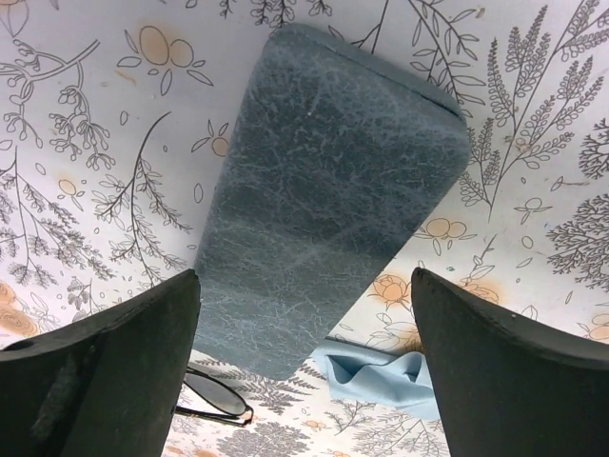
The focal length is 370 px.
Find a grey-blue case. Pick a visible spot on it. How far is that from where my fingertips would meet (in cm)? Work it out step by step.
Where the fingertips would meet: pixel (303, 281), depth ≈ 14.9 cm
Grey-blue case: pixel (333, 190), depth ≈ 11.4 cm
Ahead = object depth - fingertip depth = 11.4 - 14.9 = -3.5 cm
Right of the fingertips ≈ 0.9 cm
Down from the fingertips ≈ -3.2 cm
Straight-line distance = √(ahead² + right² + down²) = √((-3.5)² + 0.9² + (-3.2)²) = 4.8 cm
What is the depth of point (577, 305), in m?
0.174
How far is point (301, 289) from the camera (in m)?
0.147
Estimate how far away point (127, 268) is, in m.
0.216
